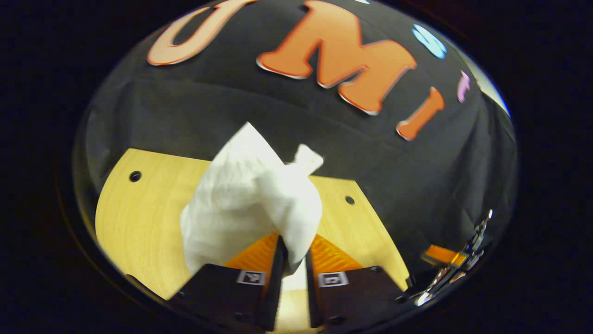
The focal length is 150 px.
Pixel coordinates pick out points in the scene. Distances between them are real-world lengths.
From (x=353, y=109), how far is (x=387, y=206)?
0.63 metres

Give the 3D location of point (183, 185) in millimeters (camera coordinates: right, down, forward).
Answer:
(-377, 61, 391)

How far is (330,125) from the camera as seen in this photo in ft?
1.35

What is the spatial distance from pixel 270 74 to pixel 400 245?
1125 millimetres

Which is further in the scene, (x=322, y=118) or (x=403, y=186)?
(x=403, y=186)

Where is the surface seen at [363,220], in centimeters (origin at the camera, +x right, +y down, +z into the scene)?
(31.6, 26.6, 60.4)

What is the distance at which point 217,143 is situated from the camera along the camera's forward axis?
0.43 meters

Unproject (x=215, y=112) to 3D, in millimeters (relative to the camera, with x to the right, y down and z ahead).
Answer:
(-222, -178, 336)

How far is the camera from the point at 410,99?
326 millimetres

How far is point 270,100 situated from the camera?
0.32m

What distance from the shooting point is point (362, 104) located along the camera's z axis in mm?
347

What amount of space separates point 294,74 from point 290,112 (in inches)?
4.40

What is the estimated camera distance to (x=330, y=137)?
449mm

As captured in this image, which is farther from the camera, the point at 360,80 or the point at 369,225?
the point at 369,225

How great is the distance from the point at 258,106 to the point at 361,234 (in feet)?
2.05

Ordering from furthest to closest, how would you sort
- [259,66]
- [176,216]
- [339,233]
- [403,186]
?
[403,186] > [339,233] > [176,216] > [259,66]

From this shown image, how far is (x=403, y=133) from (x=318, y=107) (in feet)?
1.28

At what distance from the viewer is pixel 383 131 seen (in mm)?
452

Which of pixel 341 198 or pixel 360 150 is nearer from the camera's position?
pixel 360 150

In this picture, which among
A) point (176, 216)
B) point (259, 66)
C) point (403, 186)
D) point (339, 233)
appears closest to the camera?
point (259, 66)

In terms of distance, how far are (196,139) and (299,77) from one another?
384mm

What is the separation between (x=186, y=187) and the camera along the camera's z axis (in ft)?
1.28

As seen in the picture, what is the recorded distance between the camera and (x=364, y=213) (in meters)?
0.65
